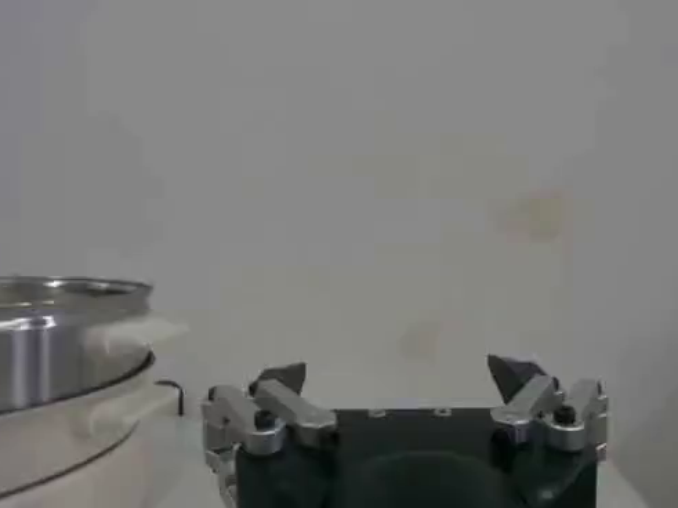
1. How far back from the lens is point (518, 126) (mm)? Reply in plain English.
Roughly 591 millimeters.
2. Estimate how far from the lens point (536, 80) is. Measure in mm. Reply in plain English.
I'd estimate 585 millimeters.
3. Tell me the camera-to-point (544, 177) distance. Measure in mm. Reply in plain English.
I'd estimate 583 millimeters.
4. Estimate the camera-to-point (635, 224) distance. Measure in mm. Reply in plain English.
I'd say 557 millimeters.
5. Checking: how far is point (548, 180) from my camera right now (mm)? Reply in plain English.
It's roughly 582 millimeters from the lens.
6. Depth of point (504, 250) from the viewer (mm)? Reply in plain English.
Point (504, 250) sits about 596 millimeters away.
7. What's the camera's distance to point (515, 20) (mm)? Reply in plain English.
591 millimeters or so.
